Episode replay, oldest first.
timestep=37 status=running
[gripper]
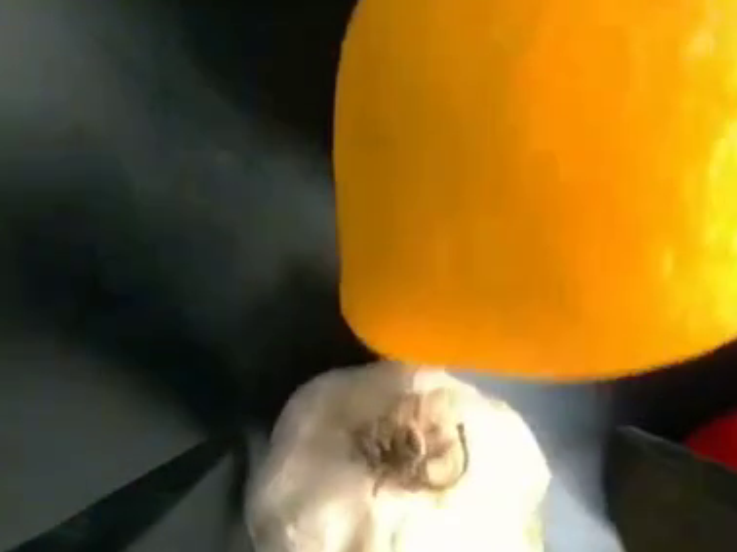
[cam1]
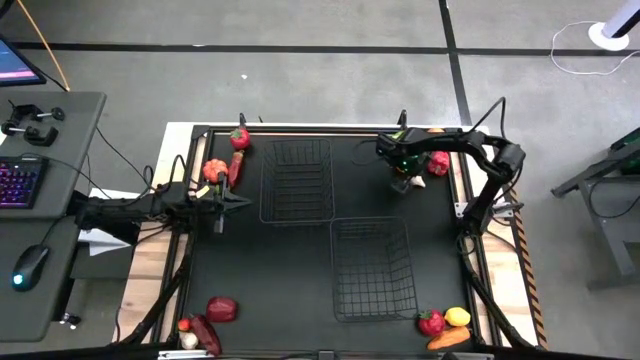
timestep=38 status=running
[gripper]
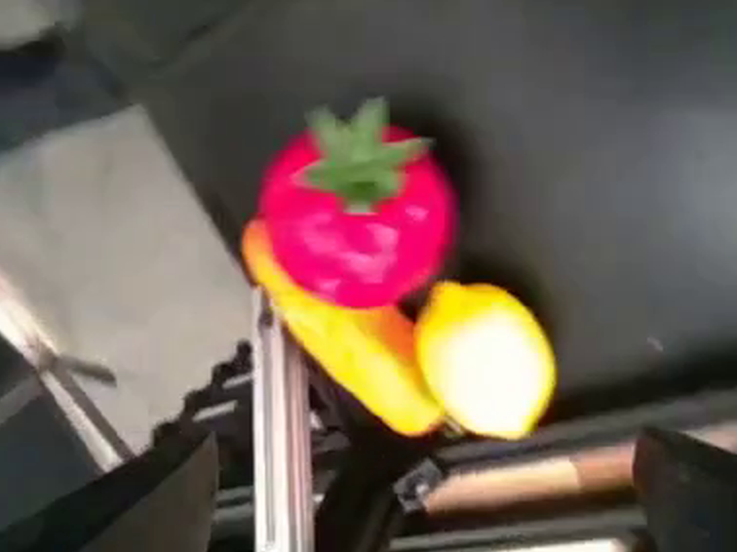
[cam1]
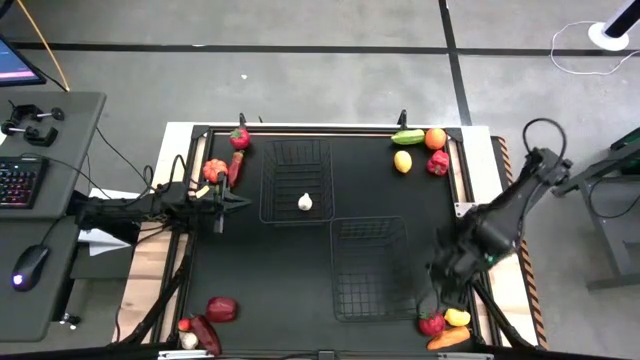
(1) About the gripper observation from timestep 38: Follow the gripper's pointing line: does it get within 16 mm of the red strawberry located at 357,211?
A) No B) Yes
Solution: A
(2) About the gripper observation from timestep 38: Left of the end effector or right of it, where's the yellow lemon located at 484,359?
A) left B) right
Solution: B
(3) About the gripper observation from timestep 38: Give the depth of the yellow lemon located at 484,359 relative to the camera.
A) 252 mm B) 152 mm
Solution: A
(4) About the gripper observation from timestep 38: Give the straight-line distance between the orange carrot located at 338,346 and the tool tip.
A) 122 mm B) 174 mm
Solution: B
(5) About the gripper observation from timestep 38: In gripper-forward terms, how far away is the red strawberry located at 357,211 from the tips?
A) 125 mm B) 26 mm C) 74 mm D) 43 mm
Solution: A
